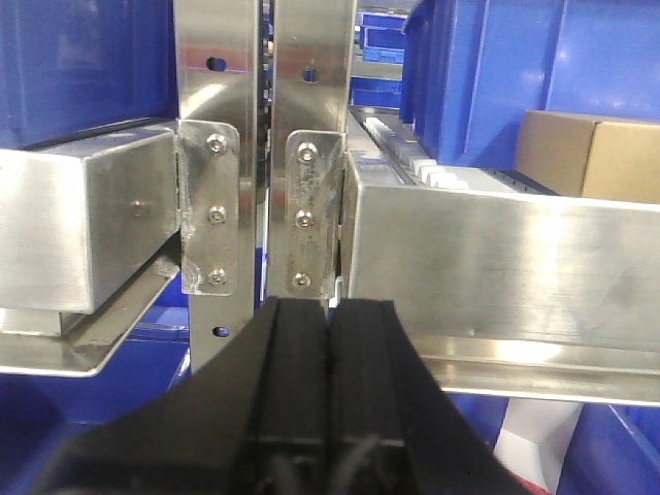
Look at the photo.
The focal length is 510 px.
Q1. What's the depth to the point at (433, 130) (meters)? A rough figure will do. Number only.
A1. 0.50

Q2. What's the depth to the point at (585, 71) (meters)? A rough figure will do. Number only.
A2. 0.45

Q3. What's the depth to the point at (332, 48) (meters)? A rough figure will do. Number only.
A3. 0.32

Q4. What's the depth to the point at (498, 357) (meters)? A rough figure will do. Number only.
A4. 0.26

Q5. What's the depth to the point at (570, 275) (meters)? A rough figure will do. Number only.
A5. 0.23

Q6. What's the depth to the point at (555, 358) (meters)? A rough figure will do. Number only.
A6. 0.26

